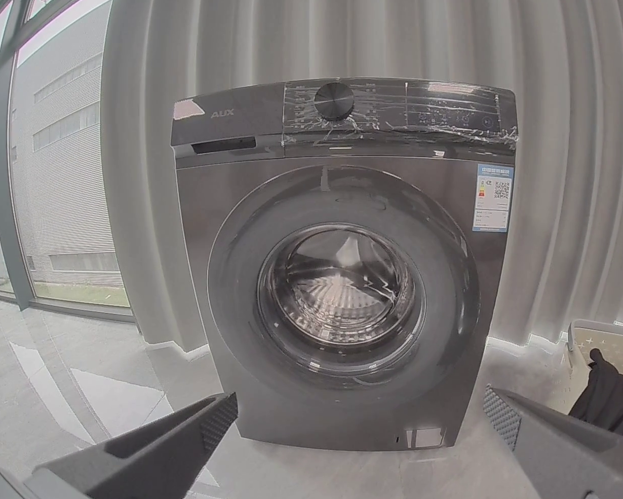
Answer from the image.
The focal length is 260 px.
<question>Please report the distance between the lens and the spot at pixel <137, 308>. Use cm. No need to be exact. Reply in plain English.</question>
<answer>Along the camera's viewing axis, the spot at pixel <137, 308> is 106 cm out.</answer>
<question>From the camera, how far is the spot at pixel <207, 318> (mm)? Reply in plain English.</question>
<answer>The distance between the lens and the spot at pixel <207, 318> is 532 mm.</answer>
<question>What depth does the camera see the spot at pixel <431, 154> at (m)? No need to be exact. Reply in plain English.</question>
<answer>The camera sees the spot at pixel <431, 154> at a depth of 0.36 m.</answer>
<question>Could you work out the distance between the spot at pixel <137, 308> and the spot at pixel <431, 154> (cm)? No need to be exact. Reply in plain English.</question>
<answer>The spot at pixel <137, 308> and the spot at pixel <431, 154> are 125 cm apart.</answer>
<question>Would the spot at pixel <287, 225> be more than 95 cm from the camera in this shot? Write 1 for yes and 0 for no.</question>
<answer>0</answer>
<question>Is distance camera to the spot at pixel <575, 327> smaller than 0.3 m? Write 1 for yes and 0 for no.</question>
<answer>0</answer>
